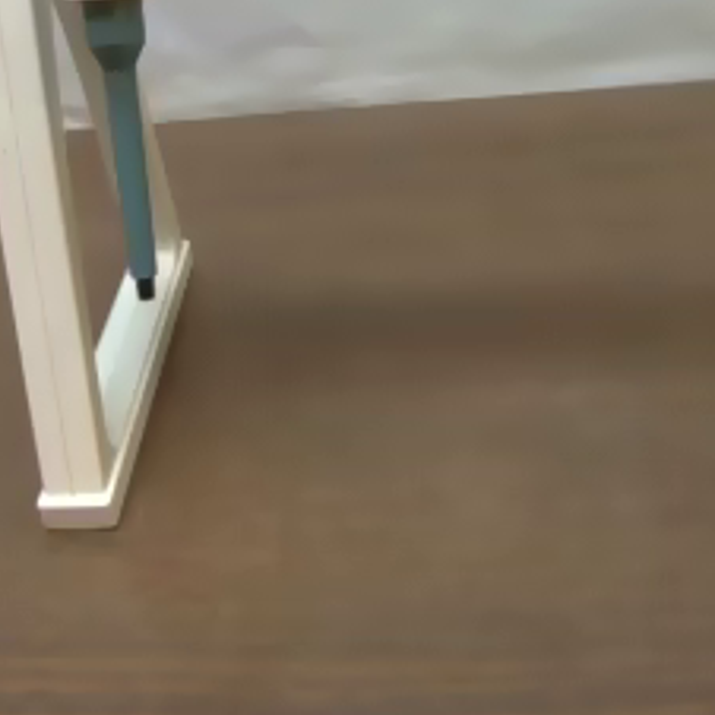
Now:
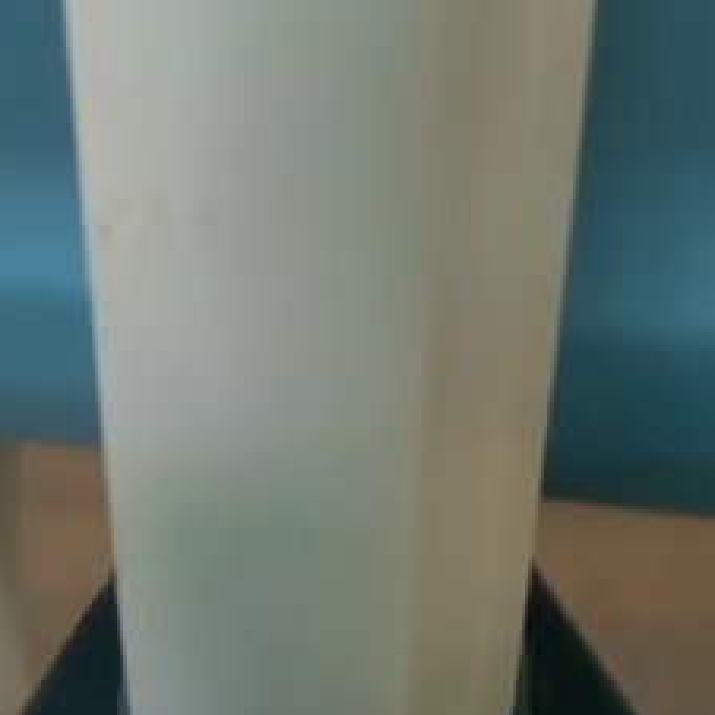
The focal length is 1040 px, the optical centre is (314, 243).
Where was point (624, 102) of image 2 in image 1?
out of view
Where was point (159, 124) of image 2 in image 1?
out of view
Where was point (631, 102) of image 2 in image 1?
out of view
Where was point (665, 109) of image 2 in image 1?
out of view
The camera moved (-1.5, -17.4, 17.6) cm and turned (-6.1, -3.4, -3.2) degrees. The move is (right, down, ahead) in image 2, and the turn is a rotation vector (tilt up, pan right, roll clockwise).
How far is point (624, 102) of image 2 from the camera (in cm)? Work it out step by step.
In image 1: out of view, so can't triangulate
Depth ≈ 7.5 cm
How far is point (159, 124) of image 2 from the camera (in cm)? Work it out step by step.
In image 1: out of view, so can't triangulate
Depth ≈ 5.3 cm
